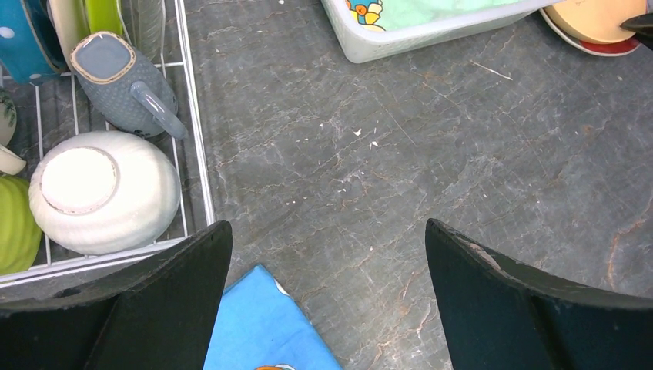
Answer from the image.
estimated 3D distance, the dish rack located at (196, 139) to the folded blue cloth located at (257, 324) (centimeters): 19.1
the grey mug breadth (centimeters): 6.2
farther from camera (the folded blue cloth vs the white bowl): folded blue cloth
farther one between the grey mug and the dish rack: dish rack
